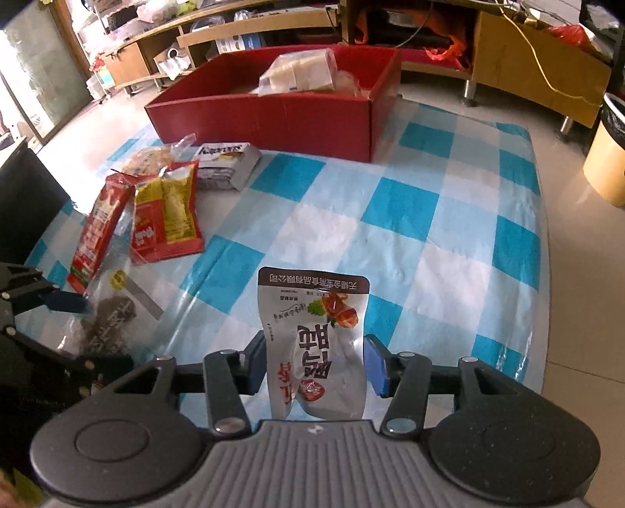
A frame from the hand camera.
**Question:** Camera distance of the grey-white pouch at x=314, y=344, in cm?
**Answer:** 13.9 cm.

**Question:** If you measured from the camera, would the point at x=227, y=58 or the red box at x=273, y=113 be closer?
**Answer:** The red box at x=273, y=113.

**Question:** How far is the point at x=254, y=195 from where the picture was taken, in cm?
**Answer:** 25.5 cm.

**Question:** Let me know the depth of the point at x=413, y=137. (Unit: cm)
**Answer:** 27.6 cm.

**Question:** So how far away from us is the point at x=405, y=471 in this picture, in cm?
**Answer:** 4.2 cm.

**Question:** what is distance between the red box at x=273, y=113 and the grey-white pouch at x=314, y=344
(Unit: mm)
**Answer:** 213 mm.

